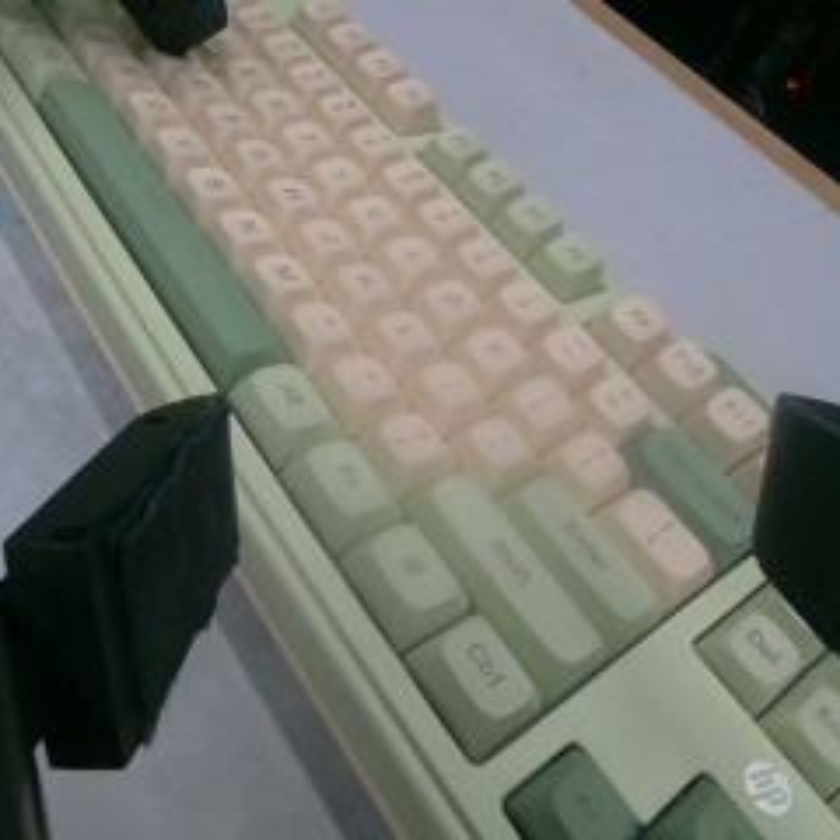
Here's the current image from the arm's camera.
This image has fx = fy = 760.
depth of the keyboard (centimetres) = 14.9
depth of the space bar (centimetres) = 17.8
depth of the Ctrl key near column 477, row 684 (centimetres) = 13.8
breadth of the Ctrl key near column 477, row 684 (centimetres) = 1.7
